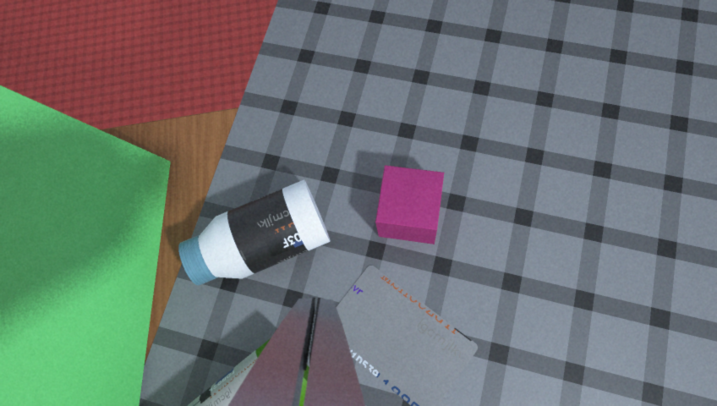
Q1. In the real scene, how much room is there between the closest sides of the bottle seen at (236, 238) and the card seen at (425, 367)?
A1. approximately 30 mm

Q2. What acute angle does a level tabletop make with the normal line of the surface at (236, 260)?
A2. approximately 46°

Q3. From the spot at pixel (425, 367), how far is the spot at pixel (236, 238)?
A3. approximately 141 mm

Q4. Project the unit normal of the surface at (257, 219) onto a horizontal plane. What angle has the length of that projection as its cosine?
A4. approximately 85°

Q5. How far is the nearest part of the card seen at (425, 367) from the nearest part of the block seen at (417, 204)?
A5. approximately 20 mm

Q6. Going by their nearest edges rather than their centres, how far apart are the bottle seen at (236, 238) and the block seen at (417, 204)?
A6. approximately 31 mm

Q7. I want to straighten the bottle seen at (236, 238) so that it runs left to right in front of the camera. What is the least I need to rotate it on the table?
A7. approximately 22°

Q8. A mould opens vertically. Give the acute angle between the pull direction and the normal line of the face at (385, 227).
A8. approximately 89°

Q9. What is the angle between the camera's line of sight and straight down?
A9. approximately 19°

